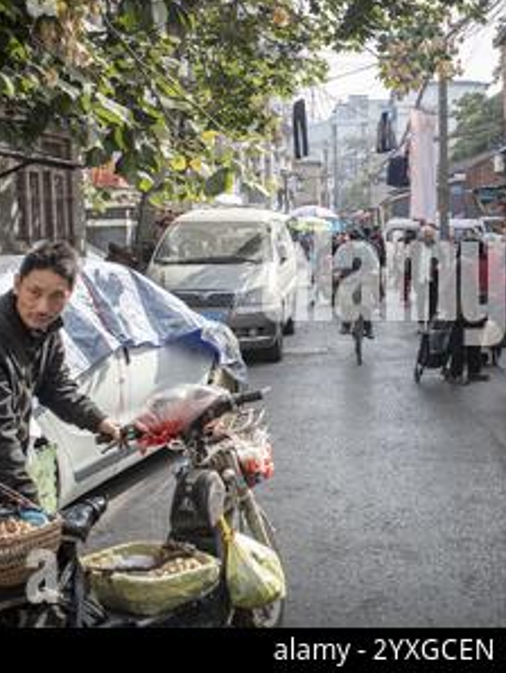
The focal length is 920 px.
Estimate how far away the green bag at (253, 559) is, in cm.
364.3
